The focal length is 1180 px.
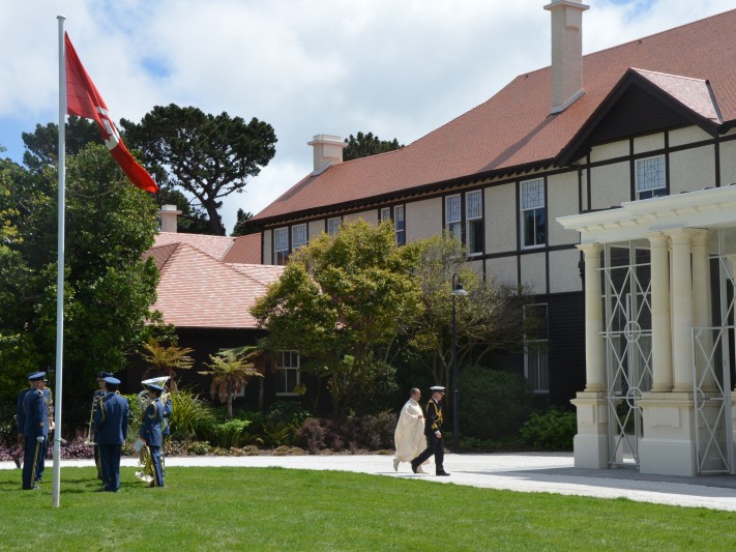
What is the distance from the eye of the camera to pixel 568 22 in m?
34.9

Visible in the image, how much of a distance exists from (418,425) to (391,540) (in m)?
9.67

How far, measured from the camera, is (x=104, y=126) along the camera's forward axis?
15489 mm

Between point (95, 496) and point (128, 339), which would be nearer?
point (95, 496)

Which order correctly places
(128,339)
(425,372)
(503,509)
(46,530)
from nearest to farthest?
(46,530) → (503,509) → (128,339) → (425,372)

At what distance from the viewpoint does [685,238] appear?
20306 millimetres

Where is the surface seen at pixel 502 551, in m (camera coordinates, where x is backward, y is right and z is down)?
(-11.11, 1.27, 2.59)

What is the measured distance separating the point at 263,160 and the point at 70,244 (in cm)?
4158

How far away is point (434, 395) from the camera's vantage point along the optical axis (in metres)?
21.0

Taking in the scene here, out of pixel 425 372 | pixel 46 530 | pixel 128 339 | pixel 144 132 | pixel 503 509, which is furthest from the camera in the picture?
pixel 144 132

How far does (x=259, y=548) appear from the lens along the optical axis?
11.2 m

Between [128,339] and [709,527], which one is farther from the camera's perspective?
[128,339]

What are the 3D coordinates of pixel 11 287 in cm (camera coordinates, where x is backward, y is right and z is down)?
(-2645, -802, 26)

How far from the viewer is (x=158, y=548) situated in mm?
11207

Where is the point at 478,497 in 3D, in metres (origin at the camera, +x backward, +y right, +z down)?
(-15.96, 1.50, 3.00)

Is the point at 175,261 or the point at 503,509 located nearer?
the point at 503,509

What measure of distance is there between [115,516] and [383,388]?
18674 mm

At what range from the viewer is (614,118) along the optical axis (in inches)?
1186

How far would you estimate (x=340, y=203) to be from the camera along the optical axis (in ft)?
131

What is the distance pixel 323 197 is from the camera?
1655 inches

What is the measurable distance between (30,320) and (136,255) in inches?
119

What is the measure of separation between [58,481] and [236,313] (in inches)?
693

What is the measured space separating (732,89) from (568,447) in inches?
379
